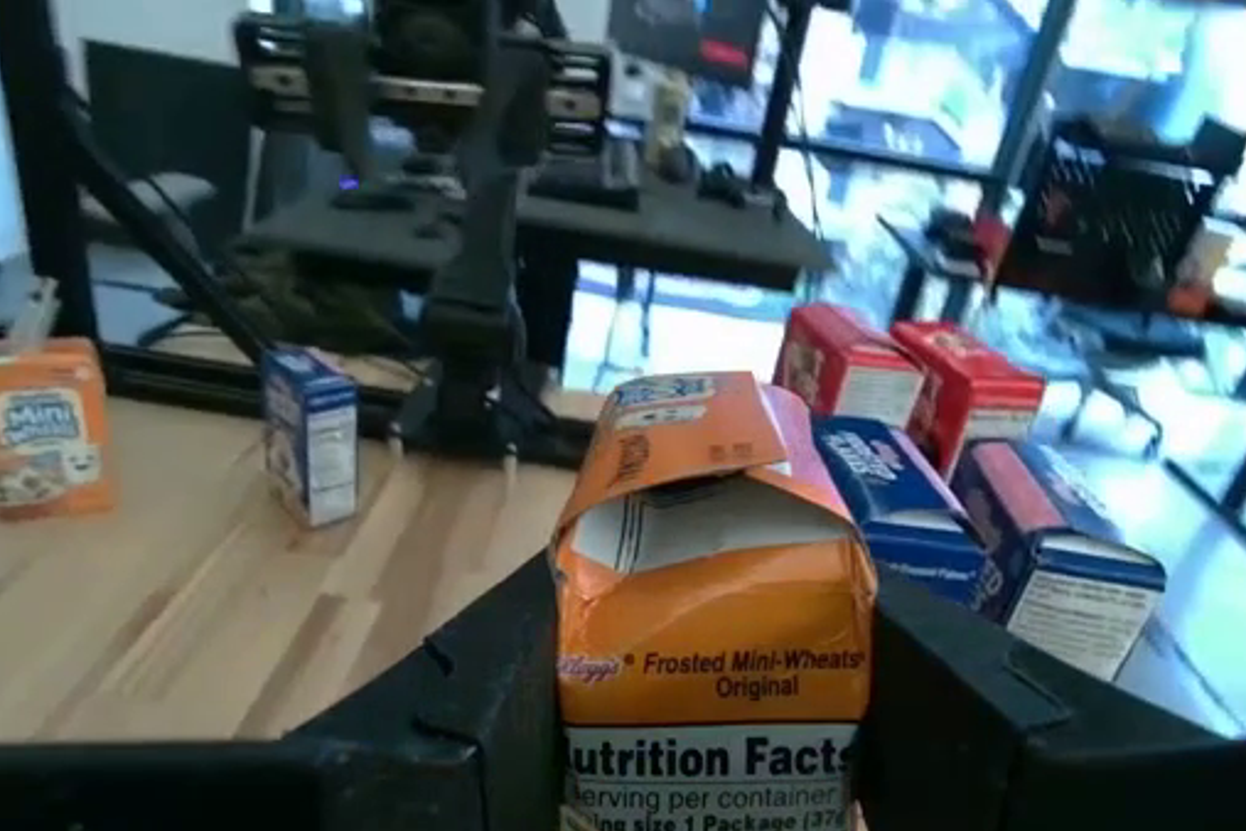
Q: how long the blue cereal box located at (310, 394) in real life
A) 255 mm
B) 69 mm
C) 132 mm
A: C)
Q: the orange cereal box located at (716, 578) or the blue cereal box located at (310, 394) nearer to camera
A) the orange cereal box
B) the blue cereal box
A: A)
